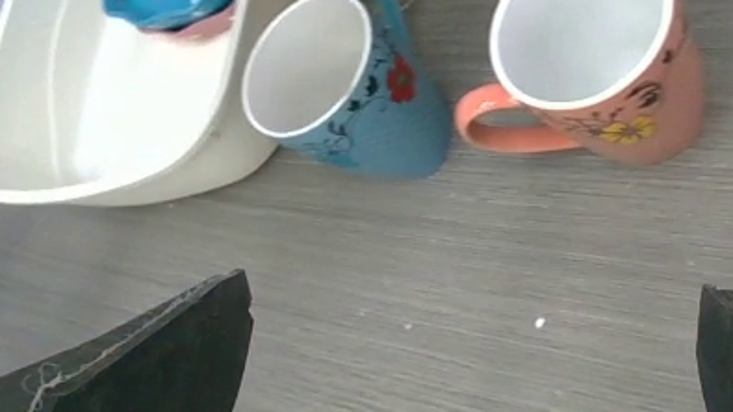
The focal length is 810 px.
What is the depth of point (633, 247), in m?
0.399
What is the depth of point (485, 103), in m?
0.363
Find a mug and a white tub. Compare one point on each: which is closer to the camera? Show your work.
Mug: pixel (598, 65), depth ≈ 39.6 cm
White tub: pixel (112, 127), depth ≈ 64.1 cm
Compare the depths: 39.6 < 64.1
Closer to the camera: mug
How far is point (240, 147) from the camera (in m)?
0.505
